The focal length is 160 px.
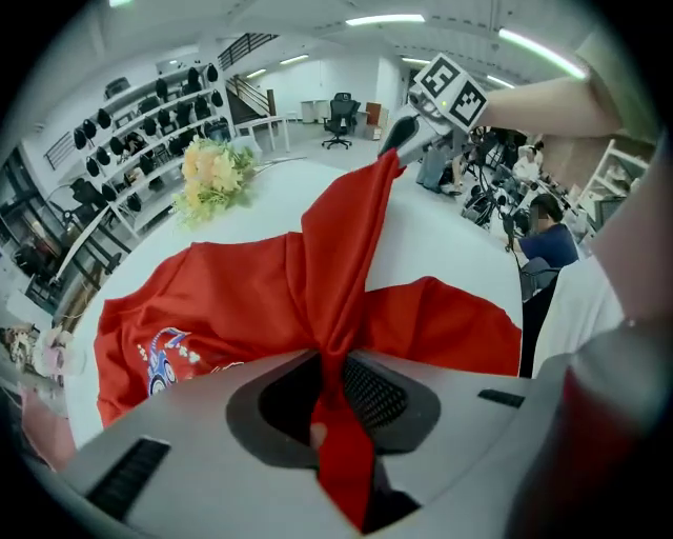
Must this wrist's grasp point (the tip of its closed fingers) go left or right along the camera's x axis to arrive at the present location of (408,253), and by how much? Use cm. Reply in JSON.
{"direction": "right", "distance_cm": 8.8}

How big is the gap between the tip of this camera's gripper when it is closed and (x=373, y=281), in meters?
0.078

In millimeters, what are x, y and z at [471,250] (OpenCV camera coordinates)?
(210, -30, 195)

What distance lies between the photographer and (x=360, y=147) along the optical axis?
3.020 meters

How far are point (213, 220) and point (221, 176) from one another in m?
0.080

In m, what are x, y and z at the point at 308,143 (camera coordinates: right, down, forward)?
(-0.581, -3.011, 3.168)

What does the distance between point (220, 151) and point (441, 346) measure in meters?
0.427

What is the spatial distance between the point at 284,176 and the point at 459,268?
0.363 metres

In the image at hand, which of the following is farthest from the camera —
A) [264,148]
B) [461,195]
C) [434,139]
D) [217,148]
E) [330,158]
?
[264,148]

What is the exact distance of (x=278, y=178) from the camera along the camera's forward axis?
30.2cm

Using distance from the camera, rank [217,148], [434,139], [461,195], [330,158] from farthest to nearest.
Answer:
[330,158] → [461,195] → [217,148] → [434,139]

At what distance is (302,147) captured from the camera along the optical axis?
9.756ft

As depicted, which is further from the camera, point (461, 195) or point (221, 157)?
point (461, 195)

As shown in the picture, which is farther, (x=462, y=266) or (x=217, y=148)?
(x=217, y=148)

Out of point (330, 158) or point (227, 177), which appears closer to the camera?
point (227, 177)

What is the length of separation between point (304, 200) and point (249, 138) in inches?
81.66

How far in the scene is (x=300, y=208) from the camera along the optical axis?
0.241 metres

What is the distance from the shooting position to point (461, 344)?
0.124 m

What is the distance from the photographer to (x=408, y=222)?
0.222m

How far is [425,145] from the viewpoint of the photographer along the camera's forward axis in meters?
0.178

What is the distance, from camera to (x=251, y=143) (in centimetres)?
146.8

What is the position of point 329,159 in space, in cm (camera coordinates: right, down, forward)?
(-6.1, -197.9, 250.1)

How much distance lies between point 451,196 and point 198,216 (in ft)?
9.108

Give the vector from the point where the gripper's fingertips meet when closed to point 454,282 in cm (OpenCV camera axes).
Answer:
(13.9, -3.8, 5.4)

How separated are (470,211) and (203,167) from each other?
7.324 ft

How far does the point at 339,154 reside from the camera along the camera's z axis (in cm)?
269.9
